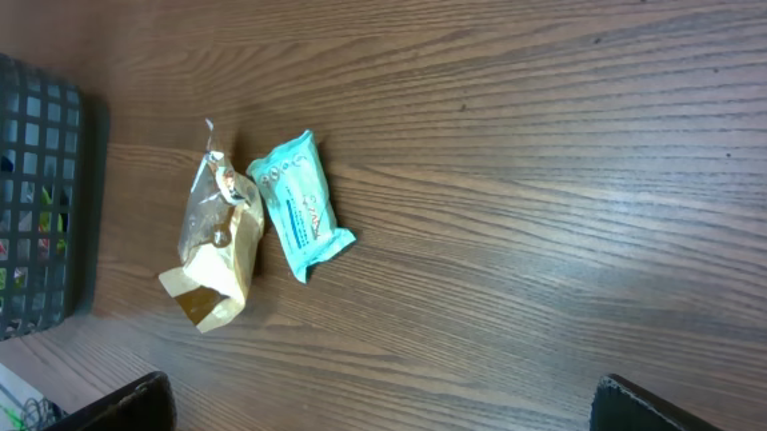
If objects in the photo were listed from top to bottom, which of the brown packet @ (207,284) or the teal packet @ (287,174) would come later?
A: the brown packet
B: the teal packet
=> A
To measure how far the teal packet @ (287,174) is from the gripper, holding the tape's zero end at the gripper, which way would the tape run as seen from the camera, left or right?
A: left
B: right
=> A
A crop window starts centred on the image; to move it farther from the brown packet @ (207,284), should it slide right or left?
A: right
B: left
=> A
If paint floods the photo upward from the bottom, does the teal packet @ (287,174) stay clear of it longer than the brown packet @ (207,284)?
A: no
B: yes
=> B
